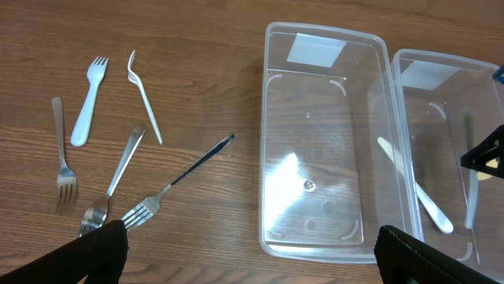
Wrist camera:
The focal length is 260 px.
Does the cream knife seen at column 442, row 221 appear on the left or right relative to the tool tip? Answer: right
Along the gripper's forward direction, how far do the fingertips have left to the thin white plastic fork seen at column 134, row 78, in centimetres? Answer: Approx. 34.8 centimetres.
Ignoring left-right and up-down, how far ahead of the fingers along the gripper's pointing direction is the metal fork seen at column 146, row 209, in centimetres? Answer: The metal fork seen at column 146, row 209 is 20.3 centimetres ahead.
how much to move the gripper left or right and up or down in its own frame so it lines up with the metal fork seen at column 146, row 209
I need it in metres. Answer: The alignment correction needed for the metal fork seen at column 146, row 209 in the gripper frame is 0.147 metres to the left and 0.164 metres down.
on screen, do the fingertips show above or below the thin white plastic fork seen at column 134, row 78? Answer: In the image, the fingertips are below the thin white plastic fork seen at column 134, row 78.
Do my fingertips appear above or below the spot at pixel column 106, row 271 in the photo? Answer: In the photo, the fingertips are above the spot at pixel column 106, row 271.
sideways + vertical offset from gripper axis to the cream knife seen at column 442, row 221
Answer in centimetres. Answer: Shift 29.7 centimetres to the right and 21.3 centimetres down.
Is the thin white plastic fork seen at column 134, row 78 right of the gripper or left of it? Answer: My answer: left.
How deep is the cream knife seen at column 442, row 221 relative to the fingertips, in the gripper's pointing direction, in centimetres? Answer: I'd say 23.3 centimetres.
